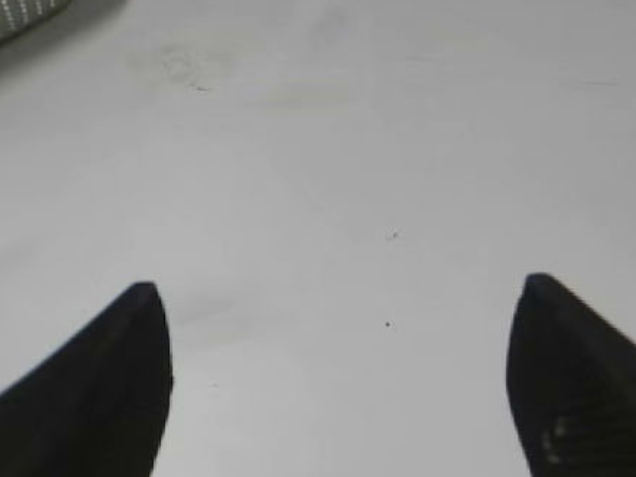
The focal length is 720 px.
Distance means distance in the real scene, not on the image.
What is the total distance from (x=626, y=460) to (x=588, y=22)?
0.462 meters

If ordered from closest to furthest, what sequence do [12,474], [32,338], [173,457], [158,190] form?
[12,474] < [173,457] < [32,338] < [158,190]

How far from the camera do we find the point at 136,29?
1.611 ft

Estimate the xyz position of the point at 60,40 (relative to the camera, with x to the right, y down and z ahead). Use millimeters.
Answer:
(-173, -134, 488)

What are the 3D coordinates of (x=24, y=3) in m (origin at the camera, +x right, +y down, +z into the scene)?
(-0.192, -0.154, 0.474)

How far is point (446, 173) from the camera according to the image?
41.1 centimetres

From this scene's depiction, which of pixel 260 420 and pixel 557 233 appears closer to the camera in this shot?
pixel 260 420

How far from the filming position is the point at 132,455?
0.342ft

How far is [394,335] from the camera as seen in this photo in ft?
1.165

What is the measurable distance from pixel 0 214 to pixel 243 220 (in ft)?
0.438

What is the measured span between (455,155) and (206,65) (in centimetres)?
17.5

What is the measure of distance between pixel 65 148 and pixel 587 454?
0.395m

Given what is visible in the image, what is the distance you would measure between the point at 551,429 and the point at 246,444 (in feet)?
0.799

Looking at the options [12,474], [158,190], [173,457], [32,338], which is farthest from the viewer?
[158,190]

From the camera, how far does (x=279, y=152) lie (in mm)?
424

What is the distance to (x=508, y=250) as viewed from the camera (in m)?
0.380

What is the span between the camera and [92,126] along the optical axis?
1.446 ft

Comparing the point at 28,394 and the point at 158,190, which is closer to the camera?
the point at 28,394

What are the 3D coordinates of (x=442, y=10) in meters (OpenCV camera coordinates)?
(0.087, -0.160, 0.493)

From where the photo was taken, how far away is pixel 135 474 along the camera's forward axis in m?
0.106

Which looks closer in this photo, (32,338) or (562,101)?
(32,338)

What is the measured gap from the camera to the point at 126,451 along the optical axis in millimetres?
102

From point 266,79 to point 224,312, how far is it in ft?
0.553
